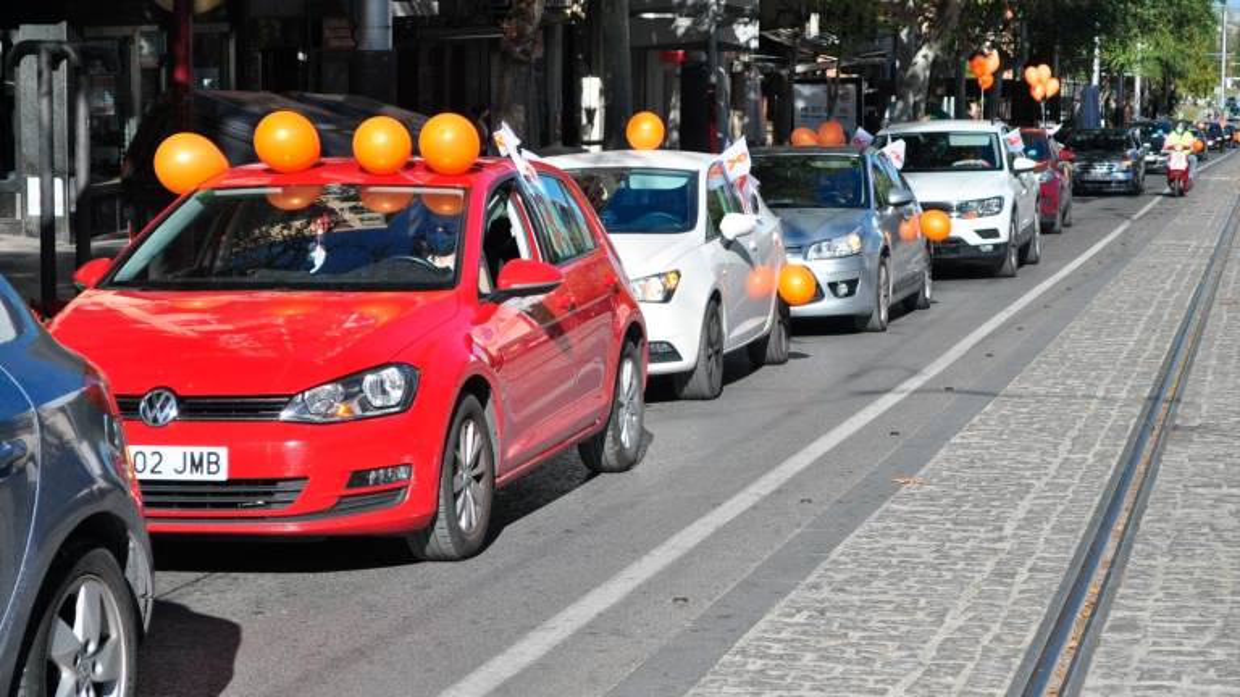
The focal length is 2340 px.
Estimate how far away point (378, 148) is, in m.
9.984
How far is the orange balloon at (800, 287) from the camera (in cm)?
1651.6
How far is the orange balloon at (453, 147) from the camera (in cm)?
996.1
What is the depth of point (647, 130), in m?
17.297
